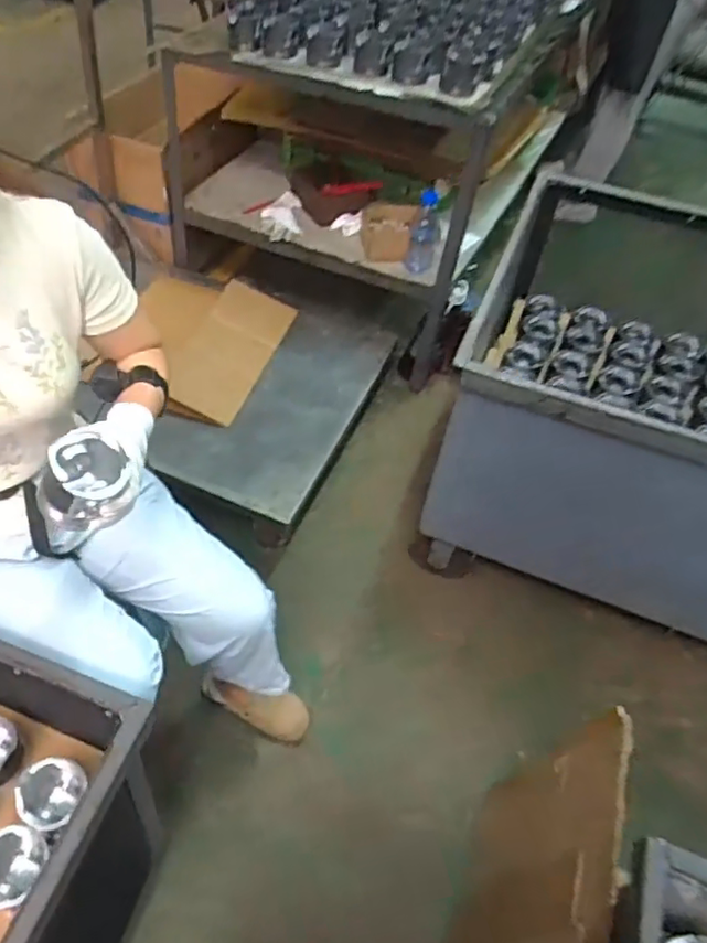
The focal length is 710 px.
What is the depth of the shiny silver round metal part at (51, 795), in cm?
90.2
